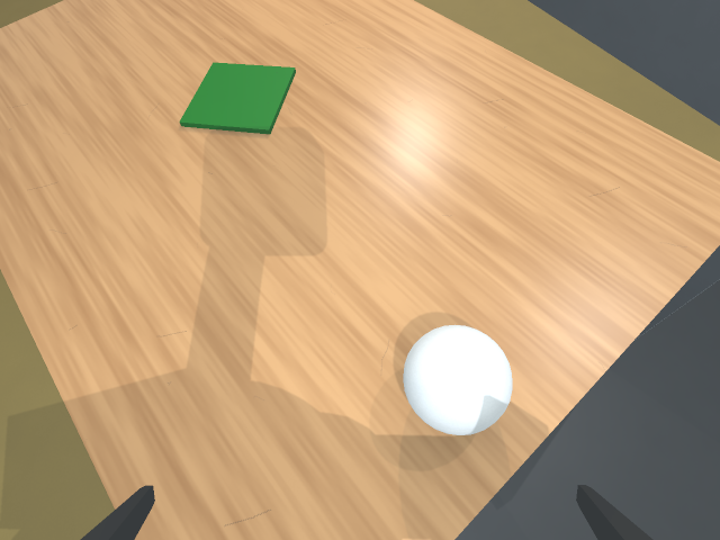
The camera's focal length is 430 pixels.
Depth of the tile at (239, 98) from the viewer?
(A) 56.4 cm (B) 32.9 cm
(B) 32.9 cm
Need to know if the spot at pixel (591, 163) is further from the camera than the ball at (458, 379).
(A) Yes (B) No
(A) Yes
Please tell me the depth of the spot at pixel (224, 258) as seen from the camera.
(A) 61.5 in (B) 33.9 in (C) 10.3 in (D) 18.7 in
(C) 10.3 in
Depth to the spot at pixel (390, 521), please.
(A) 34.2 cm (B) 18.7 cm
(B) 18.7 cm
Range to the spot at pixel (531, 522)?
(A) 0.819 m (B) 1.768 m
(A) 0.819 m
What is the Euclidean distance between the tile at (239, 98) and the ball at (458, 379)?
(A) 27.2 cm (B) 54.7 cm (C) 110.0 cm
(A) 27.2 cm
